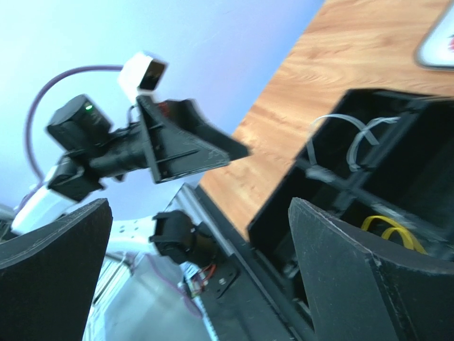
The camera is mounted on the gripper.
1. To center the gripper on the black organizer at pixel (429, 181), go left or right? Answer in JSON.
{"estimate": "right"}
